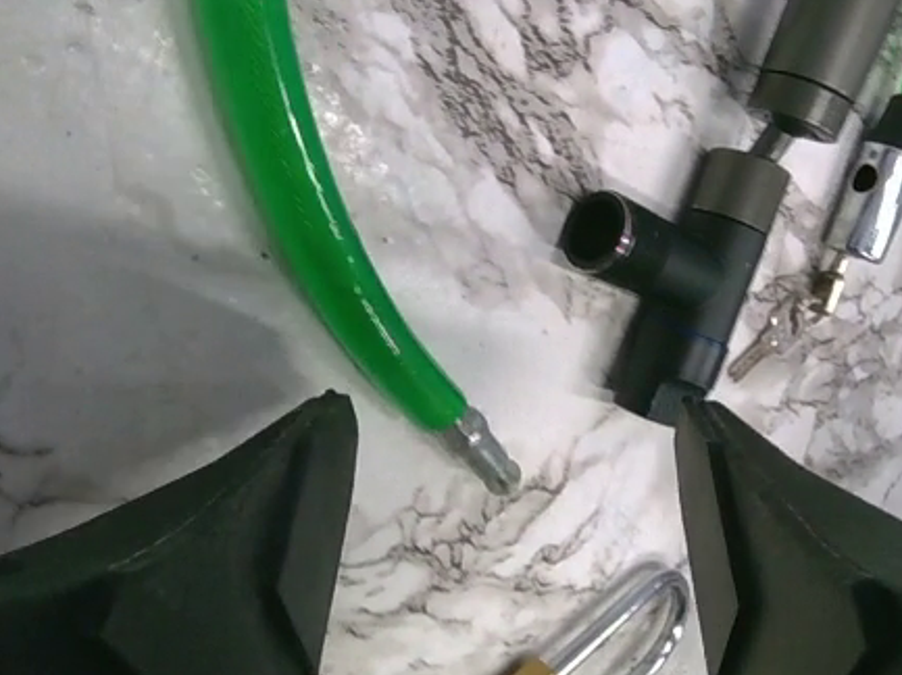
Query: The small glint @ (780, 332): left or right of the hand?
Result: Right
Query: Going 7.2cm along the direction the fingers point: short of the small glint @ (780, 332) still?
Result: Yes
